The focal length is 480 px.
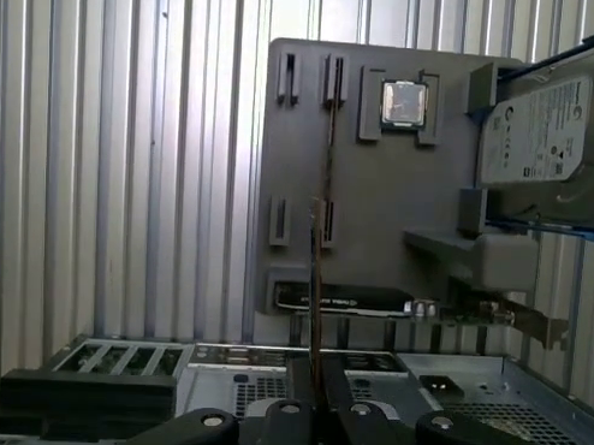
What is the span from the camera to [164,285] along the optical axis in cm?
37.2

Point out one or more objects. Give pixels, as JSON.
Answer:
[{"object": "ram", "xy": [316, 271]}]

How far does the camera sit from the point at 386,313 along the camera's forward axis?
0.31 metres

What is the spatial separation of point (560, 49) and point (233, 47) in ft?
0.87

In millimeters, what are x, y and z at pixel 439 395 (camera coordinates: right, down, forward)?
(102, 124, 342)

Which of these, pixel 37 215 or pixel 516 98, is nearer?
pixel 516 98

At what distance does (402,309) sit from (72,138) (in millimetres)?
274

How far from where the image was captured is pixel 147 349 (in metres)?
0.35

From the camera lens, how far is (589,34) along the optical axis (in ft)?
1.29

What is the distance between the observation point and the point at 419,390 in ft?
1.04

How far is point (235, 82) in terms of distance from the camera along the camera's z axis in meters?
0.37

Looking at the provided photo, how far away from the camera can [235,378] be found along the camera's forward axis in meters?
0.31

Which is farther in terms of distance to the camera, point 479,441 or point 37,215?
point 37,215

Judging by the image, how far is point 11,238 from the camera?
0.36 meters

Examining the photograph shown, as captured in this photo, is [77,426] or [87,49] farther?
[87,49]

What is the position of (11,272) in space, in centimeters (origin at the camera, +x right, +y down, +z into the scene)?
(-22.3, 3.9, 36.1)

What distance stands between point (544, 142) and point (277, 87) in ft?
0.61

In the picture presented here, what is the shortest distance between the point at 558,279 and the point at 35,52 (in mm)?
458
